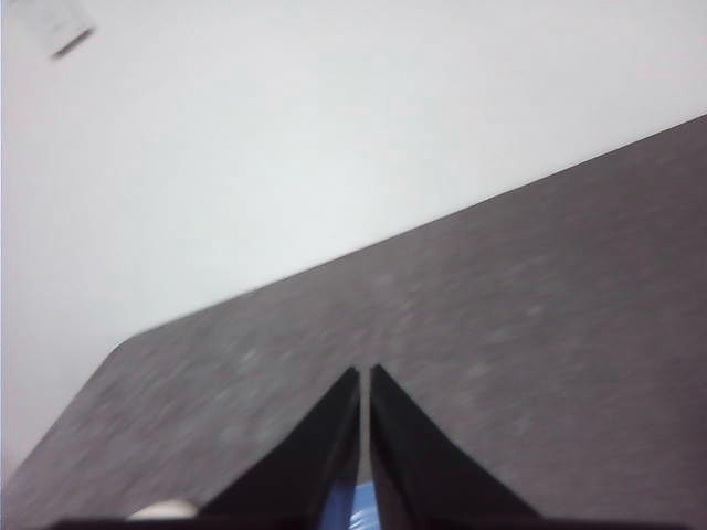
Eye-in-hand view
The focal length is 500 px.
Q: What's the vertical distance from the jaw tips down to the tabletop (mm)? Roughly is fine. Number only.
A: 261
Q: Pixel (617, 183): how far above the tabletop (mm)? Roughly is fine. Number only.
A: 0
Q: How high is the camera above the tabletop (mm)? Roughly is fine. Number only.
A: 338
